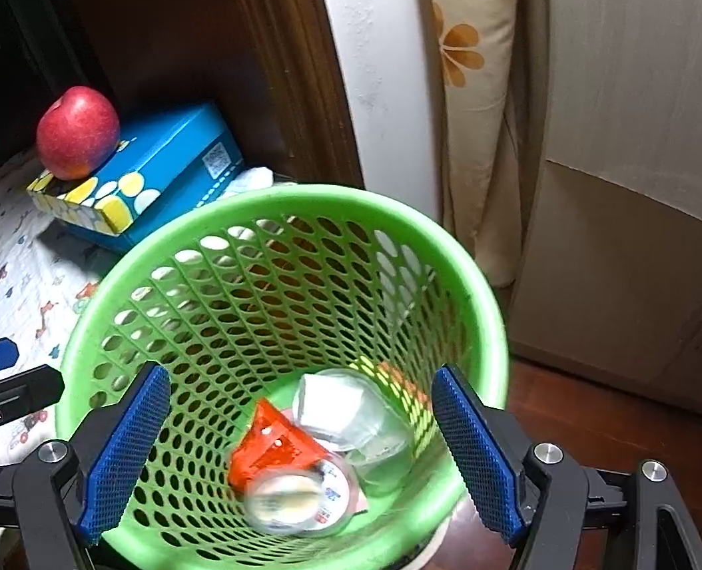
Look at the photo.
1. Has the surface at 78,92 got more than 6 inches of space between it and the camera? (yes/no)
yes
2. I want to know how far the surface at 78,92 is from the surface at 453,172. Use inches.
23.3 inches
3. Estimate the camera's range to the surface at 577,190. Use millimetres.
466 millimetres
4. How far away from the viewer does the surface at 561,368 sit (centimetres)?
77.3 centimetres
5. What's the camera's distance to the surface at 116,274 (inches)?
10.3 inches
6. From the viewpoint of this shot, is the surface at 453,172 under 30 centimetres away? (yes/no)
no
